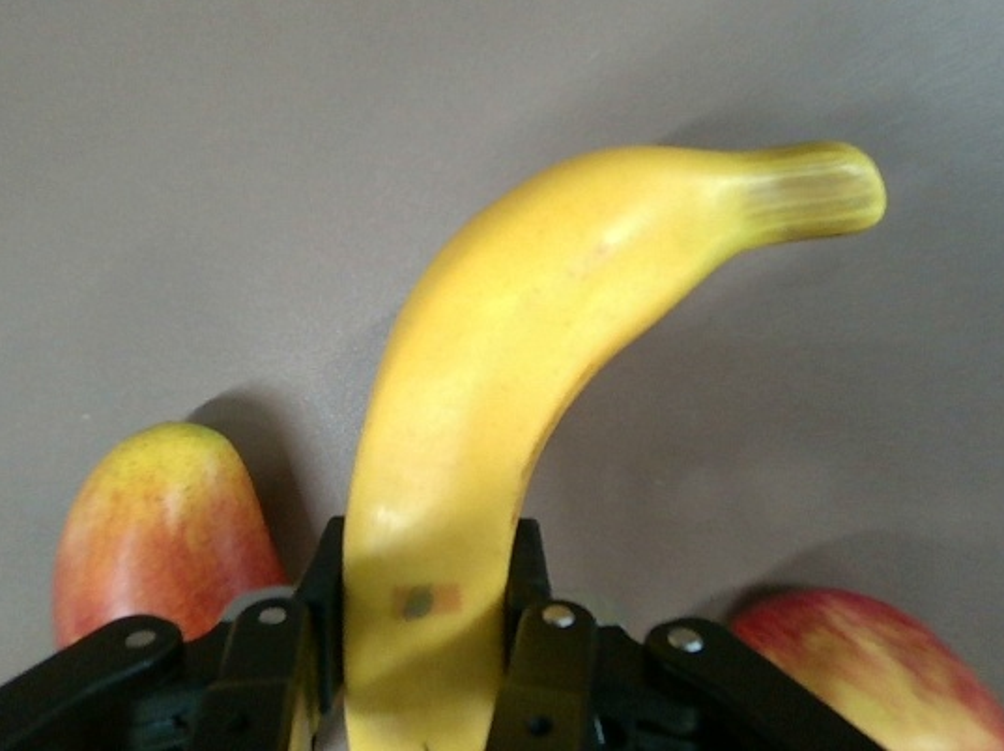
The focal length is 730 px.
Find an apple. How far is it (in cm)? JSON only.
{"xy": [165, 537], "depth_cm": 19.3}
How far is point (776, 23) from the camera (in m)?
0.196
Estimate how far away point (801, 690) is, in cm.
9.9
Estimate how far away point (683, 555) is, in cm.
20.8
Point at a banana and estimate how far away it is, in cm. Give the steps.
Position in the image: (580, 256)
Opposite edges: (344, 656), (721, 153)
Span in the image = √((721 - 344)² + (656 - 153)²) = 629 px
Real span ≈ 11.7 cm
Depth = focal length × real span / span in the image = 730 × 11.7 / 629 = 13.6 cm
